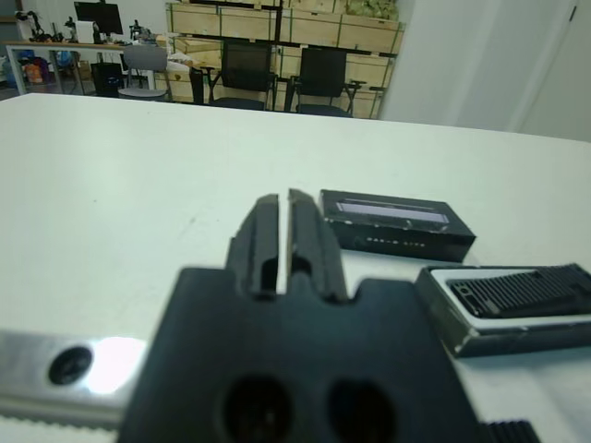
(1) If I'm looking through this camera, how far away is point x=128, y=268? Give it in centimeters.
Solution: 17.6 centimeters
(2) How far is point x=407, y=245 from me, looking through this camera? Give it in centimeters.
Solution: 20.2 centimeters
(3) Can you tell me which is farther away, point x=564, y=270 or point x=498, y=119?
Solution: Point x=498, y=119
